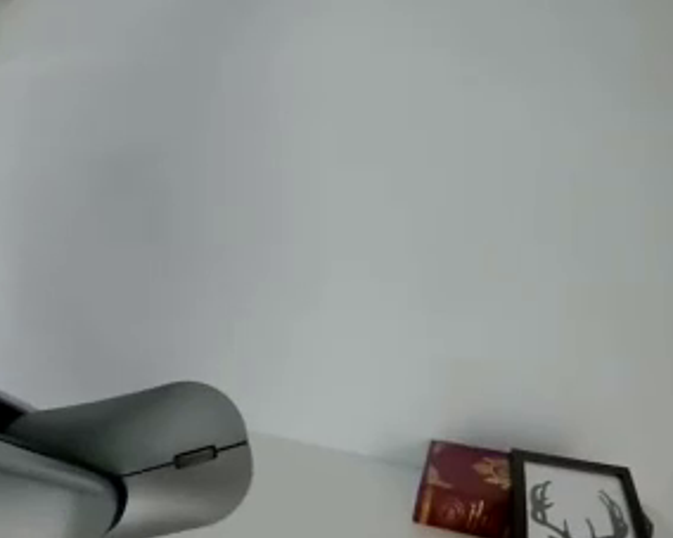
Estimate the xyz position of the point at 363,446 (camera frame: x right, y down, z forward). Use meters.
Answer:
(0.049, 0.276, 0.518)

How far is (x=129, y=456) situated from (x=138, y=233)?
751mm

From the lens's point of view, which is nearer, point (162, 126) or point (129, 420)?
point (129, 420)

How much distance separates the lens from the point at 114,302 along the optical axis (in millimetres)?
744

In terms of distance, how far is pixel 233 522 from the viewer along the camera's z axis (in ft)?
1.001

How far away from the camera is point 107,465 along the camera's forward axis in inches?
3.57

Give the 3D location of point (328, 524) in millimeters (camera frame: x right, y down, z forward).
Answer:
(-4, 269, 315)

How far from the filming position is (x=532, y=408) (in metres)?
0.455

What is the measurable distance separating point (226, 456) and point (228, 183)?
0.621 meters

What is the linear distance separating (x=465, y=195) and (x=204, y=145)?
19.29 inches

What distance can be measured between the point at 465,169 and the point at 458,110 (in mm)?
98

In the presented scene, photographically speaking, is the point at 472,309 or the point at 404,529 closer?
the point at 404,529

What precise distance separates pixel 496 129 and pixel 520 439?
0.452m

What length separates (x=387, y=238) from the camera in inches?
22.08

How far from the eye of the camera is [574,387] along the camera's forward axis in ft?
1.455

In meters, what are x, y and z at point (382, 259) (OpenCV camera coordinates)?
(0.070, -0.015, 0.558)

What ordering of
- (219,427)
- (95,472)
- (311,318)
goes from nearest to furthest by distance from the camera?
1. (95,472)
2. (219,427)
3. (311,318)

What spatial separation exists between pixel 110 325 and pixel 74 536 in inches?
31.99

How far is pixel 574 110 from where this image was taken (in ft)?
1.650

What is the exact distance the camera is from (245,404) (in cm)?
59.7

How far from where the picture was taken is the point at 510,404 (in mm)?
466

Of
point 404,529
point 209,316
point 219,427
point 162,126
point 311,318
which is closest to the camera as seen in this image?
point 219,427
